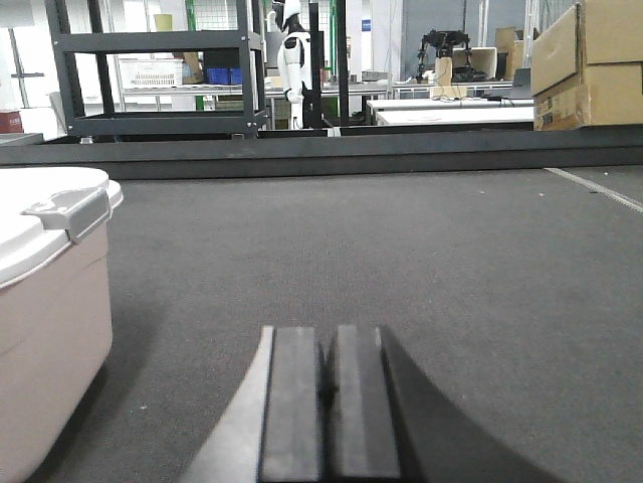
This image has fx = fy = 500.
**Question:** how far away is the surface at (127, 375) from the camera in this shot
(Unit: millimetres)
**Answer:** 390 millimetres

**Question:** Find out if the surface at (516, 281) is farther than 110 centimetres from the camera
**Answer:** no

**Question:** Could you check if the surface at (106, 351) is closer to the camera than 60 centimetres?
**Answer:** yes

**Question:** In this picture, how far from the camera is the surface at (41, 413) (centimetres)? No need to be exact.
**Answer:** 29 centimetres

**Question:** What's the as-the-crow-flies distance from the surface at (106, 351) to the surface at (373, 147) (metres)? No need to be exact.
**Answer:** 0.76 metres

